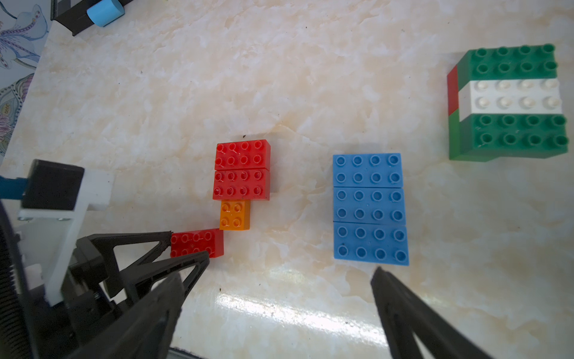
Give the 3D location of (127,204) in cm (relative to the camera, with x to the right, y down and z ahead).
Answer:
(-23.9, 4.5, 31.2)

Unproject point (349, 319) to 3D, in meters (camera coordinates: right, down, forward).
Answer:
(0.072, 0.143, 0.211)

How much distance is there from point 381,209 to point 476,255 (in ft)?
0.352

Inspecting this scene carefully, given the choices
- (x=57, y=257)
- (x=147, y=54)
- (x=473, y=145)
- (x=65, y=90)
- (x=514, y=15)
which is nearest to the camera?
(x=57, y=257)

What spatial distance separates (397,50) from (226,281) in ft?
1.157

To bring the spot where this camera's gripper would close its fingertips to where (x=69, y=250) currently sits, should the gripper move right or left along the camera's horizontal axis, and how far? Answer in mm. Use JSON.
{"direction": "left", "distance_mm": 147}

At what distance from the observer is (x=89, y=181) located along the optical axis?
0.482 ft

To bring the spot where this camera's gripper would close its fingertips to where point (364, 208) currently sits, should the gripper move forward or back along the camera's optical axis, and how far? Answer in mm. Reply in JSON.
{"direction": "forward", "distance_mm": 99}

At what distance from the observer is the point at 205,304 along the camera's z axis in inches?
9.87

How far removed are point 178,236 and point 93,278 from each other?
0.092 m

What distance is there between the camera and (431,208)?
215mm

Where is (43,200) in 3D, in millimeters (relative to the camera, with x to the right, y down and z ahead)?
(-151, 16, 127)

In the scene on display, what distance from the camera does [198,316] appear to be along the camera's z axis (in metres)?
0.249

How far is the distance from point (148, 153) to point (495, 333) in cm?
46.3

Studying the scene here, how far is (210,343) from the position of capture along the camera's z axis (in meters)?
0.239

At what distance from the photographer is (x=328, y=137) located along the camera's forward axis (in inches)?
10.20

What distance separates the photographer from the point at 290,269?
0.236 meters

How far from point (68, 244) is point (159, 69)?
32.0 cm

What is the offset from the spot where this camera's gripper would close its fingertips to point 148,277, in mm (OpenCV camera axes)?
(-111, 29, 71)

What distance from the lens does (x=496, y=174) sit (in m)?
0.207

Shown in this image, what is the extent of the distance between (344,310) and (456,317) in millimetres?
103

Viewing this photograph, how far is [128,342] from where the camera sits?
63 mm

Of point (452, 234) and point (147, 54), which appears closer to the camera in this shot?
point (452, 234)

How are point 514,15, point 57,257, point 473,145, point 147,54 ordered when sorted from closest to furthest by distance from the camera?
point 57,257
point 473,145
point 514,15
point 147,54

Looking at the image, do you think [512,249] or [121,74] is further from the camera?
[121,74]

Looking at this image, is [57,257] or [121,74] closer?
[57,257]

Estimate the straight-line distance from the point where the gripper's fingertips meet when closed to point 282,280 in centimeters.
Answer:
15.5
